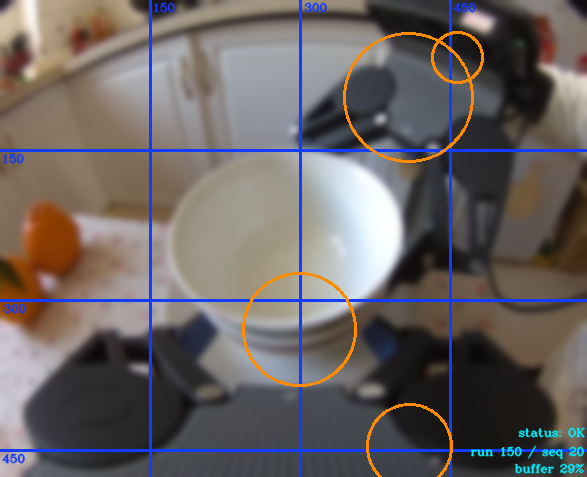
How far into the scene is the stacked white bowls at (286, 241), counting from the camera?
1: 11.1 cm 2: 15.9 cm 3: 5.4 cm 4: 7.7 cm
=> 2
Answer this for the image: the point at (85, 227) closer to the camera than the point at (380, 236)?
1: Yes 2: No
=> 2
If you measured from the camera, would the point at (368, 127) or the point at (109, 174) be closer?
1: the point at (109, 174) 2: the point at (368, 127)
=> 2
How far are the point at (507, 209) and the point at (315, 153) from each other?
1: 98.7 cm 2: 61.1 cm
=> 1
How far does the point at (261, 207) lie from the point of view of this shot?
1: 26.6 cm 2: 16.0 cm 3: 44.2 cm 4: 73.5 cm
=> 2
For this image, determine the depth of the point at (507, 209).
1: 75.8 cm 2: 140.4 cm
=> 1
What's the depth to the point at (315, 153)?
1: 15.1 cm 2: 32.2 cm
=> 1
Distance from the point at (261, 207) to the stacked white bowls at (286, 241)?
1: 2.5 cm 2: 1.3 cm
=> 1
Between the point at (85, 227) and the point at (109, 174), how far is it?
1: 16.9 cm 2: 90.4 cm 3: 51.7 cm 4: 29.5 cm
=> 2
